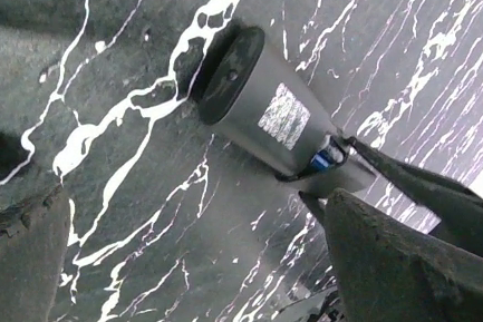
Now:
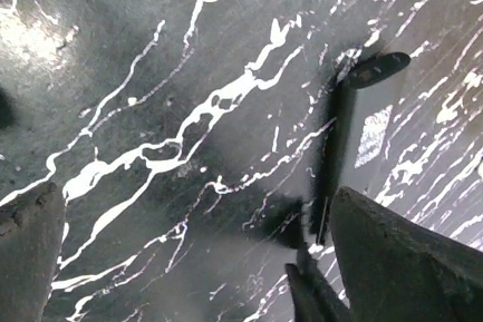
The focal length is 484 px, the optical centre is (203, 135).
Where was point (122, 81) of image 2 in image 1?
[80, 26]
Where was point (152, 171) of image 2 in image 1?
[150, 119]
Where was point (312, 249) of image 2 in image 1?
[352, 152]
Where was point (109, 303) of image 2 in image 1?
[146, 263]
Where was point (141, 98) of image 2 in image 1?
[110, 40]
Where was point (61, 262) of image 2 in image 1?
[79, 239]
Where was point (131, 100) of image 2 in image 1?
[98, 46]
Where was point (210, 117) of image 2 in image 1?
[201, 41]
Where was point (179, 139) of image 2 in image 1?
[171, 76]
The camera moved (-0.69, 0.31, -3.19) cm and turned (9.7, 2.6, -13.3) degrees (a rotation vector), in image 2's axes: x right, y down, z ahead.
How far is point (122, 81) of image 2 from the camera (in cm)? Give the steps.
Same point in image 1: (80, 26)
Lens distortion: small
Corrected for the turn = (80, 26) rotated by (-9.7, -2.6, 13.3) degrees = (79, 81)
Disparity in x = 79 - 122 = -43 px
Pixels from centre = 79 - 203 = -124 px
Depth = (focal length · move right - pixels from centre · move ahead) / disparity = (484 · (-0.69) - (-124) · (-3.19)) / (-43) = (-333.96 - 395.56) / (-43) = -729.52 / (-43) = 17.0 cm
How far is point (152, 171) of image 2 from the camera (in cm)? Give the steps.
Same point in image 1: (150, 119)
Lens distortion: small
Corrected for the turn = (150, 119) rotated by (-9.7, -2.6, 13.3) degrees = (123, 186)
Disparity in x = 123 - 152 = -29 px
Pixels from centre = 123 - 203 = -80 px
Depth = (focal length · move right - pixels from centre · move ahead) / disparity = (484 · (-0.69) - (-80) · (-3.19)) / (-29) = (-333.96 - 255.2) / (-29) = -589.16 / (-29) = 20.3 cm
